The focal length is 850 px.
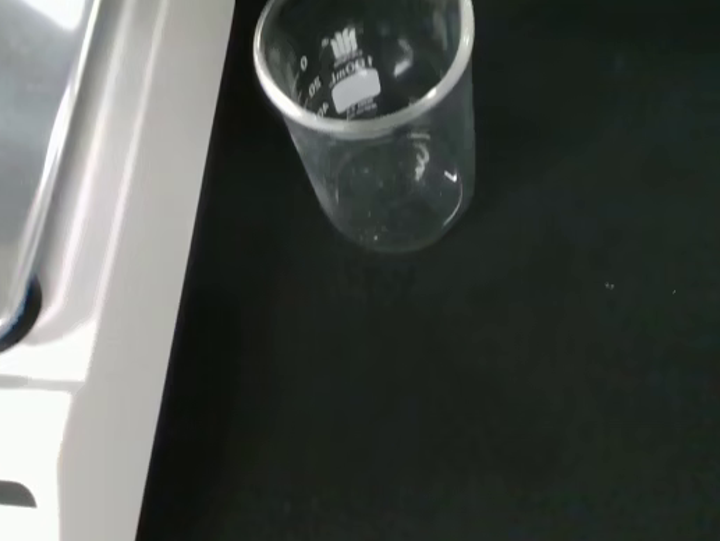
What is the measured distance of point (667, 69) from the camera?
0.895 feet

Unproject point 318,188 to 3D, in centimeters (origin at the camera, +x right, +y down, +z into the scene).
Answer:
(-1.2, -2.3, 24.4)

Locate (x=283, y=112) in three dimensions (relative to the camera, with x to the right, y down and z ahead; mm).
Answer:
(-18, -37, 201)

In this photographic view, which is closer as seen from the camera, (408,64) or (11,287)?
(11,287)

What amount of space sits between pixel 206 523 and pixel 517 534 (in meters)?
0.086

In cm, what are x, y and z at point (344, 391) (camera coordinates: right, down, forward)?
(-0.4, 3.6, 24.9)

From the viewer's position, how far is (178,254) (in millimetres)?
258

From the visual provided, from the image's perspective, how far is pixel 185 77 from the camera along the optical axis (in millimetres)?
260

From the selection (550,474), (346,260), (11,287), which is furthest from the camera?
(346,260)

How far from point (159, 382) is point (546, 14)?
0.173 metres

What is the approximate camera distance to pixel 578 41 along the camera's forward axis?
0.925 feet

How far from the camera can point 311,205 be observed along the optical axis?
0.274m

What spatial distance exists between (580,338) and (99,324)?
13.2 centimetres

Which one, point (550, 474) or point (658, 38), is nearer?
point (550, 474)

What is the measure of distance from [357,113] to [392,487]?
109mm

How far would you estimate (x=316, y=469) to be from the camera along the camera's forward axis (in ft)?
0.793

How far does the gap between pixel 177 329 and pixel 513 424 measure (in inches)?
4.18

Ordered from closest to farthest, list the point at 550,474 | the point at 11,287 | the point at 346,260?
the point at 11,287 → the point at 550,474 → the point at 346,260

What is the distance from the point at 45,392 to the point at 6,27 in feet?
0.326

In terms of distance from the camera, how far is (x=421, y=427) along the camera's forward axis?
0.242 m

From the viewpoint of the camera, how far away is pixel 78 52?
0.220 metres

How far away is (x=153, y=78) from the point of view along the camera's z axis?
0.779ft
